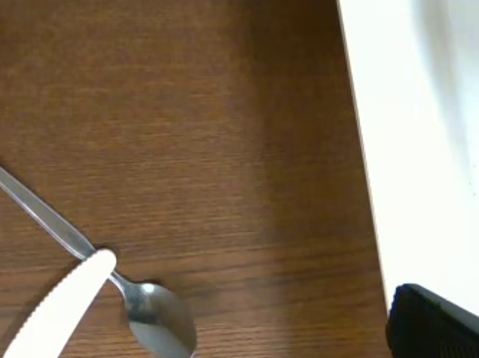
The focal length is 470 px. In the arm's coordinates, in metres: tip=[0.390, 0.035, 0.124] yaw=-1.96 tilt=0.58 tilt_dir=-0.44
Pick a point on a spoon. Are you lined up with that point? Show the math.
Spoon: at (162, 325)
Going straight down, the gripper lands at: (160, 248)
Gap right in the image ≈ 0.002 m
Gap up in the image ≈ -0.033 m
Image right, in the arm's axes = (cos(yaw), sin(yaw)) = (cos(-1.96), sin(-1.96)) = (-0.379, -0.925)
Image up, in the arm's axes = (-sin(yaw), cos(yaw)) = (0.925, -0.379)
Move = gap right × image right + gap up × image up = 0.002 × (-0.379, -0.925) + (-0.033) × (0.925, -0.379) = (-0.031, 0.011) m
Goal = tip + move = (0.390, 0.035) + (-0.031, 0.011) = (0.359, 0.046) m
Distance to move = √((-0.031)² + 0.011²) = 0.033 m
Lined up (within 0.02 m)? 0.033 ≥ 0.02, so no
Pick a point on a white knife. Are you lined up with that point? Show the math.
White knife: at (38, 344)
Going straight down, the gripper lands at: (160, 248)
Gap right in the image ≈ -0.058 m
Gap up in the image ≈ -0.044 m
Image right, in the arm's axes = (cos(yaw), sin(yaw)) = (cos(-1.96), sin(-1.96)) = (-0.379, -0.925)
Image up, in the arm's axes = (-sin(yaw), cos(yaw)) = (0.925, -0.379)
Move = gap right × image right + gap up × image up = -0.058 × (-0.379, -0.925) + (-0.044) × (0.925, -0.379) = (-0.019, 0.070) m
Goal = tip + move = (0.390, 0.035) + (-0.019, 0.070) = (0.371, 0.105) m
Distance to move = √((-0.019)² + 0.070²) = 0.073 m
Lined up (within 0.02 m)? 0.073 ≥ 0.02, so no
